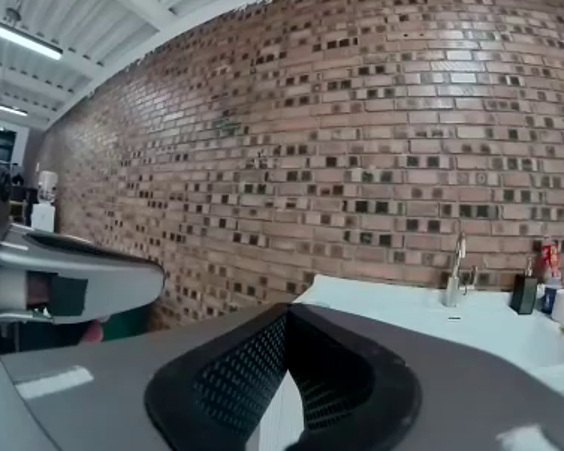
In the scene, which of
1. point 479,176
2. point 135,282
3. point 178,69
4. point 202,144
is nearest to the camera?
point 135,282

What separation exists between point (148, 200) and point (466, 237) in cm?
173.7

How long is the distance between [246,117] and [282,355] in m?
1.167

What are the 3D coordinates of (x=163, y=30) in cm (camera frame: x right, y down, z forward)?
(-115.8, -180.3, 151.7)

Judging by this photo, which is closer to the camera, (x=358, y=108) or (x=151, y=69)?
(x=358, y=108)

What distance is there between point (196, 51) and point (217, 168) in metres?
0.992

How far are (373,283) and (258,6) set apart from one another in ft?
5.780

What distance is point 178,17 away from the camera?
151.8 centimetres

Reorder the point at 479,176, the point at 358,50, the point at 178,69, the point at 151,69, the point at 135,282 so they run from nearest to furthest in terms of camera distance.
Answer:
1. the point at 135,282
2. the point at 479,176
3. the point at 358,50
4. the point at 178,69
5. the point at 151,69

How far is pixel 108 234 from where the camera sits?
1.638 metres

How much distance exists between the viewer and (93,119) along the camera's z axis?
6.545ft

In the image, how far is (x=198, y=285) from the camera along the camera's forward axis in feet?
3.915

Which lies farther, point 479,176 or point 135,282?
point 479,176

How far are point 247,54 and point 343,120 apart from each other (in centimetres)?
76.1

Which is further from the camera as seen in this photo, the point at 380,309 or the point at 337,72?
the point at 337,72

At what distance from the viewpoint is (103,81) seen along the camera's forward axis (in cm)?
200.6

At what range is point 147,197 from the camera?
1.405 meters

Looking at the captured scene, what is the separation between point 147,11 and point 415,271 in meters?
2.866

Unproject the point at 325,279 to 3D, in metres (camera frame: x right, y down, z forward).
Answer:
(0.172, 0.217, 0.890)

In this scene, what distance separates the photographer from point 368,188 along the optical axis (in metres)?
0.834

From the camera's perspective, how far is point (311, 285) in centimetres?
93.3

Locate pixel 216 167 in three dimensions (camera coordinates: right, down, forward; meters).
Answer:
(-0.355, -0.307, 1.149)

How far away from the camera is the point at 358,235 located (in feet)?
2.801
